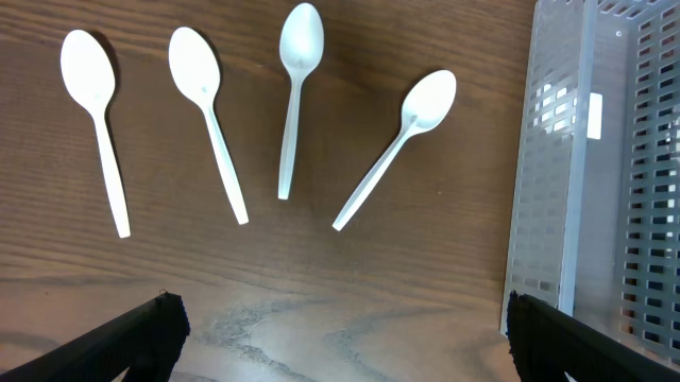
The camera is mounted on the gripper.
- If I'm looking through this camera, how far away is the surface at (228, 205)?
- The depth is 11.3 in.
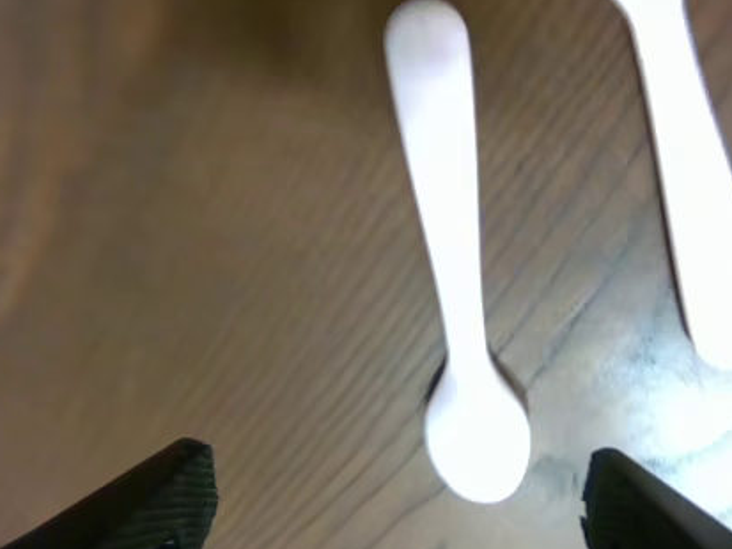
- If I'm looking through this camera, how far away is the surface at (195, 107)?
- The depth is 7.0 in.
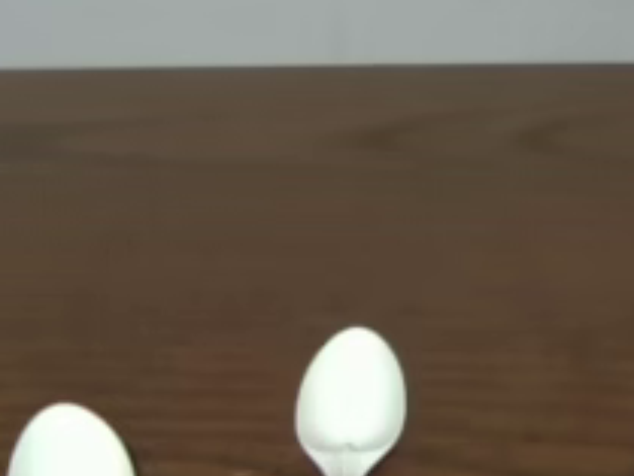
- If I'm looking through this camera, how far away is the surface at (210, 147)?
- The depth is 21.3 in.
